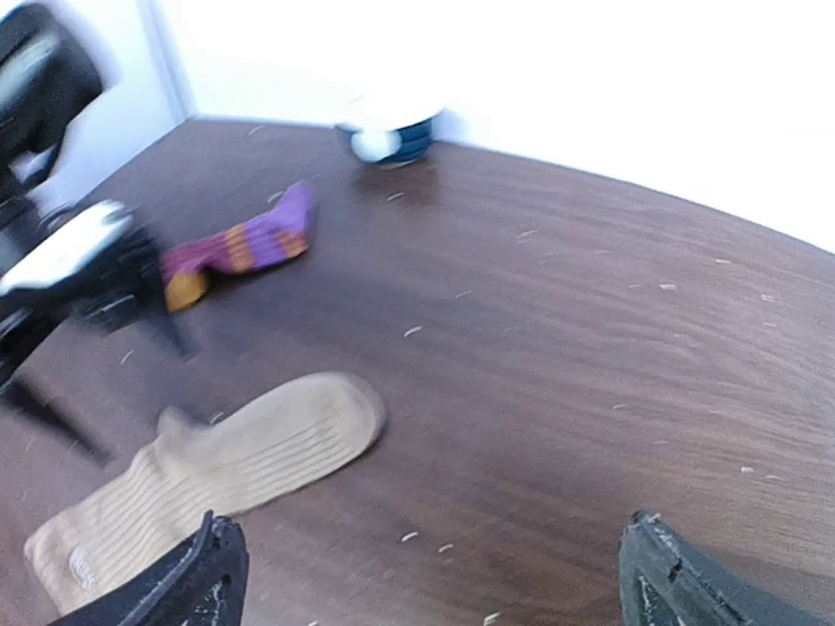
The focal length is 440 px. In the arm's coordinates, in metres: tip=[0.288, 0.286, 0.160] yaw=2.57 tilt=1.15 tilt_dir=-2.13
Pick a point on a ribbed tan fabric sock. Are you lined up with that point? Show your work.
Ribbed tan fabric sock: at (294, 436)
Spot straight below the gripper: (443, 600)
Error right in the image ≈ -0.094 m
Error up in the image ≈ 0.102 m
Image right, in the arm's axes = (cos(yaw), sin(yaw)) = (cos(2.57), sin(2.57)) = (-0.841, 0.541)
Image up, in the arm's axes = (-sin(yaw), cos(yaw)) = (-0.541, -0.841)
Move = error right · image right + error up · image up = -0.094 · (-0.841, 0.541) + 0.102 · (-0.541, -0.841) = (0.024, -0.137) m
New position = tip + move = (0.288, 0.286) + (0.024, -0.137) = (0.312, 0.149) m
Distance to move = √(0.024² + (-0.137)²) = 0.139 m
Lined up (within 0.02 m)? 0.139 ≥ 0.02, so no
